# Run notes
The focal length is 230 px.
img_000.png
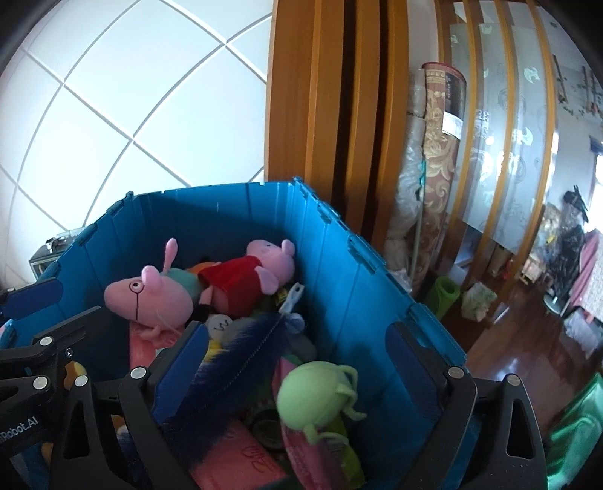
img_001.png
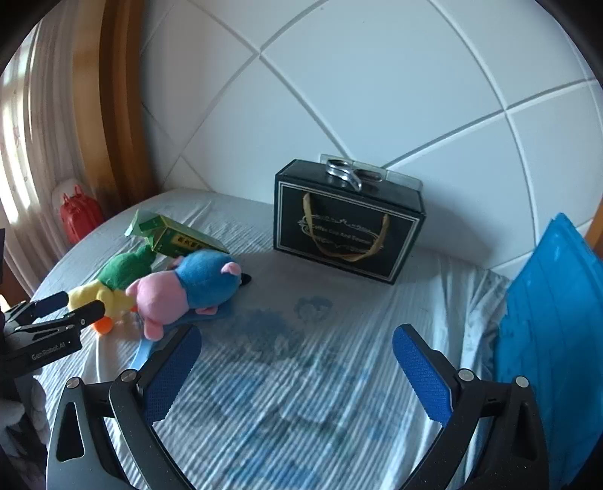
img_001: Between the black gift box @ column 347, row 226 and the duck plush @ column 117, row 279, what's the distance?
15.7in.
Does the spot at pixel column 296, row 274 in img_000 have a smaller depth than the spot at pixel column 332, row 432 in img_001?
No.
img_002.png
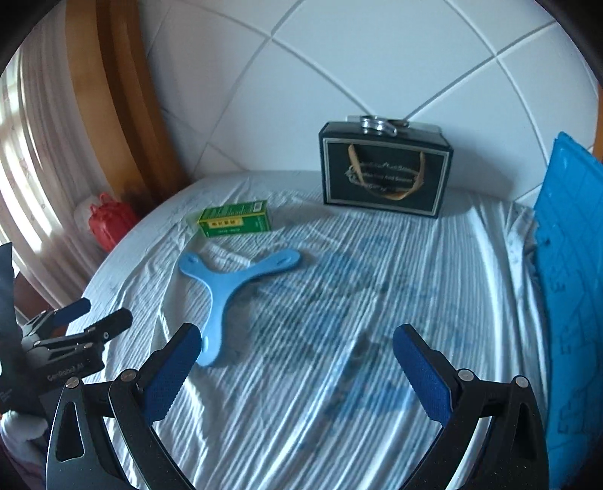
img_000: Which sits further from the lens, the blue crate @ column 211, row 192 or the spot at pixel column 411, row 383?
The blue crate @ column 211, row 192.
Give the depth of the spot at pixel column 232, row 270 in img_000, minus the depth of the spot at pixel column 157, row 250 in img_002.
-5.8in.
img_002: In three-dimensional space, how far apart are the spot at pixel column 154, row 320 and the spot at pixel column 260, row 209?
12.0in.
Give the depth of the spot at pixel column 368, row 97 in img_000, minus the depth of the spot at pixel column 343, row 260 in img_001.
4.8in.
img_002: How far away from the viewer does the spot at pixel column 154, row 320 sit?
14.3in.
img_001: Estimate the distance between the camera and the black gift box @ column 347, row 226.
15.9in.
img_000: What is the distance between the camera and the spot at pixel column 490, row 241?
31.9in.
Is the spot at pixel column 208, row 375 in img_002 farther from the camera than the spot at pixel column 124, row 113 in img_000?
No.
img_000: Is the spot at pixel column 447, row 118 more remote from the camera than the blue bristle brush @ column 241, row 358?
Yes.
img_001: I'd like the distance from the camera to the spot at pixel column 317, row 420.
10.2in.
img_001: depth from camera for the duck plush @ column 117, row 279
11.1in.
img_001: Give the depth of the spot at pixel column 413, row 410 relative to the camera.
10.3in.
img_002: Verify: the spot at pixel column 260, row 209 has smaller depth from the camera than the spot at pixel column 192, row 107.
Yes.
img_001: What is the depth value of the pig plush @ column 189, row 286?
12.0in.
